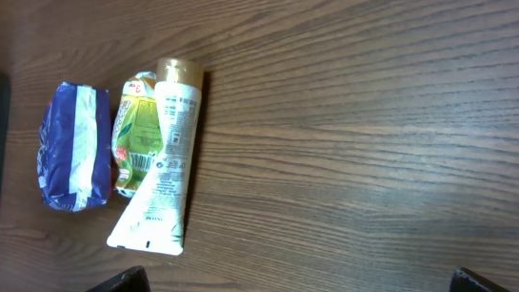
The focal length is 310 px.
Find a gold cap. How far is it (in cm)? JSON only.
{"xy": [178, 71], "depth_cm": 31.3}
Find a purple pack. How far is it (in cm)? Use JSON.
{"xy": [74, 160], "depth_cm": 32.0}
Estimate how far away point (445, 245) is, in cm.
24.1
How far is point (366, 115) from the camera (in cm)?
27.1
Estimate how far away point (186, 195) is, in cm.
34.4
